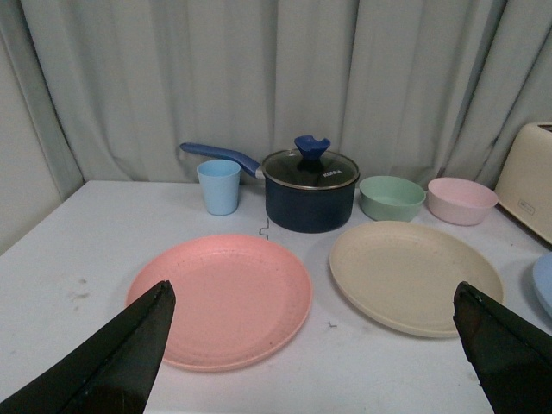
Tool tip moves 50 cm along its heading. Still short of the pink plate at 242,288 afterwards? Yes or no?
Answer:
No.
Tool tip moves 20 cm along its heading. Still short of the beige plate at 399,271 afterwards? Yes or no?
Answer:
Yes.
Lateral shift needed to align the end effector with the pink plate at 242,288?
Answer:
5.3 cm left.
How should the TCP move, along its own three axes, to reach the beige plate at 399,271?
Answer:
16.9 cm right, then 25.1 cm down, then 30.7 cm forward.
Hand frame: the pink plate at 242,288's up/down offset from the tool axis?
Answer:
25.3 cm down.
